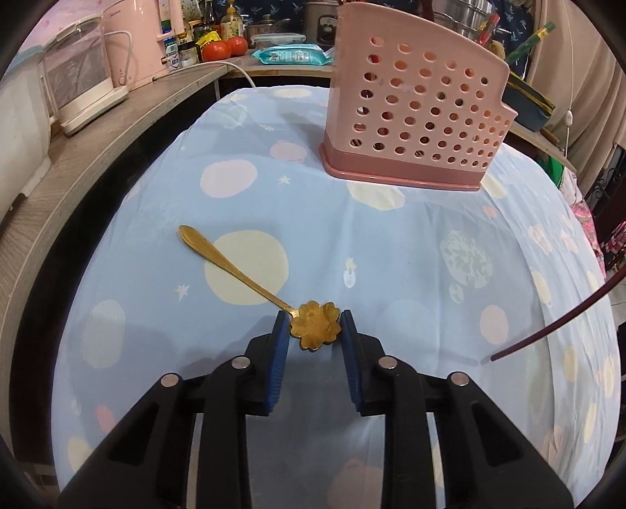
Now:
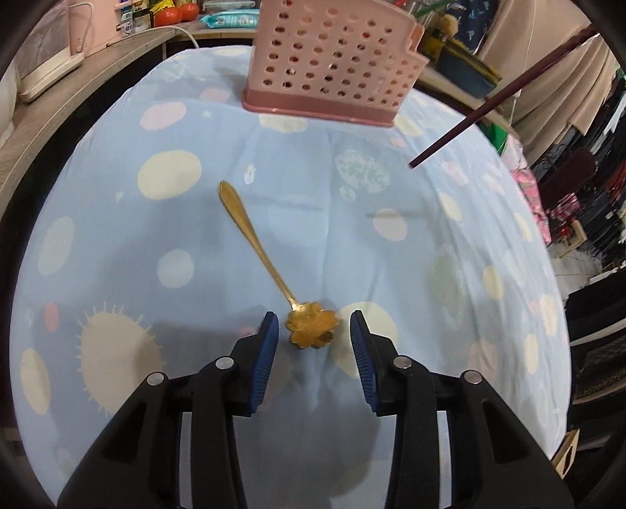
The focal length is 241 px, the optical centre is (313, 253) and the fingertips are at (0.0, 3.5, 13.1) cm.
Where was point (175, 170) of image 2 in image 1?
[255, 262]
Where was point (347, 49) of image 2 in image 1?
[445, 105]
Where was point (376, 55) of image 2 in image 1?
[473, 111]
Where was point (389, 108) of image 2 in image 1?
[479, 170]
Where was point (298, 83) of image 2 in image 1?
[391, 145]
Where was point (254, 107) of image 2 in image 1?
[339, 172]
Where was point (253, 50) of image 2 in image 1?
[335, 100]
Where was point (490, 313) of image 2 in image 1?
[565, 398]
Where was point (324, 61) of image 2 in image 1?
[421, 119]
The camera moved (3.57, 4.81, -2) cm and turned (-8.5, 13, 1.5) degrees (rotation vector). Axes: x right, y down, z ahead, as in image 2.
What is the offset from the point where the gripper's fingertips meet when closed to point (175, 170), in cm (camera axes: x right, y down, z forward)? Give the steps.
Match in image 1: (255, 262)
Lens distortion: too large to triangulate
Depth ≈ 15.0 cm
Right of the camera ≈ -10.2 cm
Down from the camera ≈ -6.2 cm
From the fingertips = (right, down, depth) - fingertips = (-10.2, -6.2, 15.0) - (0.0, 3.5, 13.1) = (-10.2, -9.7, 1.9) cm
Between the fingers? no
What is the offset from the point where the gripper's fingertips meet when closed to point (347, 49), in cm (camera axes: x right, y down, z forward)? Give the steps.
Match in image 1: (445, 105)
Lens distortion: too large to triangulate
Depth ≈ 15.8 cm
Right of the camera ≈ 3.1 cm
Down from the camera ≈ -18.5 cm
From the fingertips = (right, down, depth) - fingertips = (3.1, -18.5, 15.8) - (0.0, 3.5, 13.1) = (3.1, -22.0, 2.7) cm
Between the fingers? no
